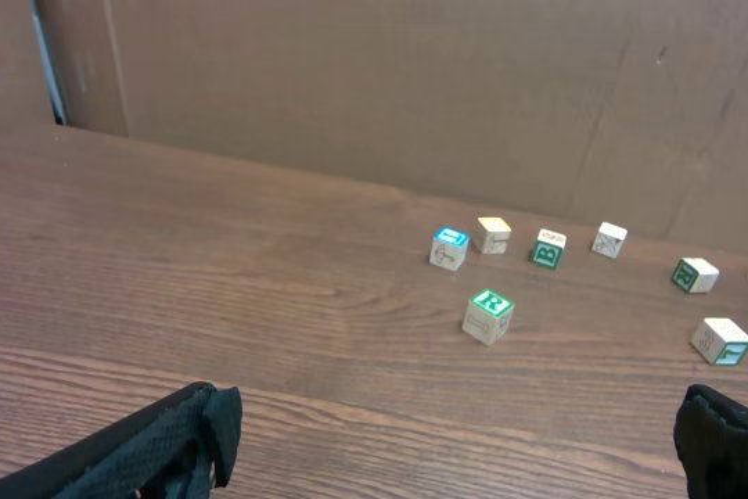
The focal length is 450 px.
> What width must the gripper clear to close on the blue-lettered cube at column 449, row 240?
Around 0.035 metres
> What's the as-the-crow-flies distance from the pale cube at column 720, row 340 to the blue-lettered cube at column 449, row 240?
Around 0.259 metres
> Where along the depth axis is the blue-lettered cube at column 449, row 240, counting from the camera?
Around 0.450 metres
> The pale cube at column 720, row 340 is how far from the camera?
Around 0.391 metres
